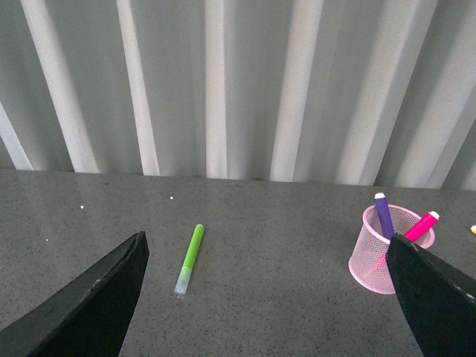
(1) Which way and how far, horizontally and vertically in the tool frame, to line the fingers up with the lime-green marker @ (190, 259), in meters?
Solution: left: 0.08 meters, then down: 0.25 meters
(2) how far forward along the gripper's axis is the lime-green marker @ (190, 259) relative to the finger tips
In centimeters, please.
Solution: 25 centimeters
